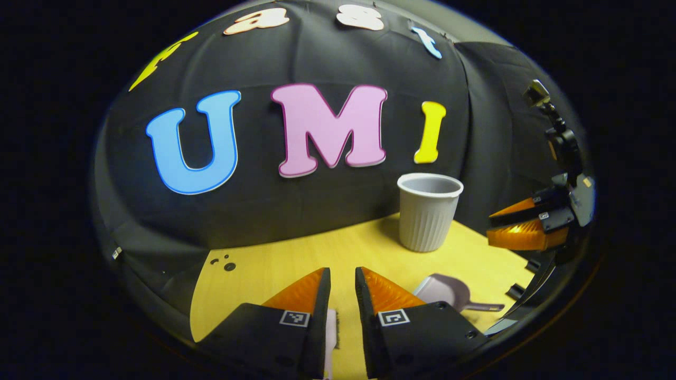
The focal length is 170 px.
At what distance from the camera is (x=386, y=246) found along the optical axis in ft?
1.75

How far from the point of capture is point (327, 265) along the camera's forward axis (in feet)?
1.56

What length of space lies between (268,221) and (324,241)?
0.727 feet

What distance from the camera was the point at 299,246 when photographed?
57.3 cm

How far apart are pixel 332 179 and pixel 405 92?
16.07 inches

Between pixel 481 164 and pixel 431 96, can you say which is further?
pixel 481 164

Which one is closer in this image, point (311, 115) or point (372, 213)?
point (311, 115)

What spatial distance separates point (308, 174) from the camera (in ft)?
1.52

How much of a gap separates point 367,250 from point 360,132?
0.42 metres

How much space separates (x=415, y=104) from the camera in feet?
1.48

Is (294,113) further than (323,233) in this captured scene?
No

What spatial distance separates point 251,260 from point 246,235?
0.362ft

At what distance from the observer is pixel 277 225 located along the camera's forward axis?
50.4cm

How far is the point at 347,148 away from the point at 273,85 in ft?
0.93

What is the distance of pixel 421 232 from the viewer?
0.43m

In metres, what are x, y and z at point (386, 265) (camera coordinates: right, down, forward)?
(0.143, 0.241, 0.446)

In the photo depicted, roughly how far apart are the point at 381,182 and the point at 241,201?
0.44 m

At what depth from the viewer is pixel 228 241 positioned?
47.5 cm

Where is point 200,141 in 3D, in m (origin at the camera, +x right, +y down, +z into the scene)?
(-0.347, -0.152, 0.302)

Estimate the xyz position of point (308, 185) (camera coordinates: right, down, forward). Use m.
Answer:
(-0.084, -0.028, 0.476)

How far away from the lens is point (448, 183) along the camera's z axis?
47.5 centimetres
